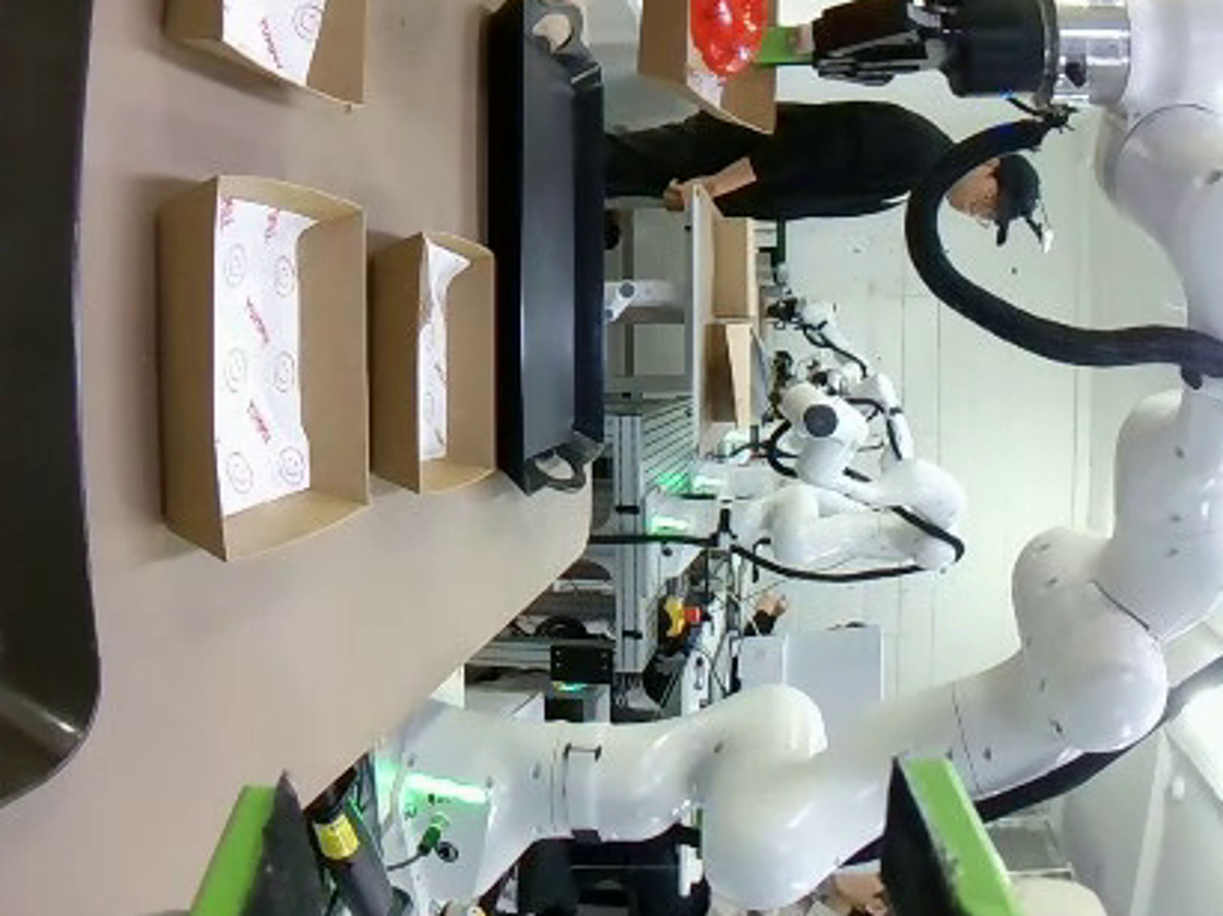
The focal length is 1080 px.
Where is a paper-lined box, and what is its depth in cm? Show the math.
Position in the image: (263, 257)
Edges: (259, 179), (266, 547)
Apparent span = sqrt((266 - 259)^2 + (547 - 179)^2) = 368 px
Actual span: about 15.8 cm
Depth = focal length * actual span / apparent span = 1080 * 15.8 / 368 = 46.4 cm
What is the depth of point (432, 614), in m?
0.70
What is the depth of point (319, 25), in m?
0.49
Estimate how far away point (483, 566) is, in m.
0.81
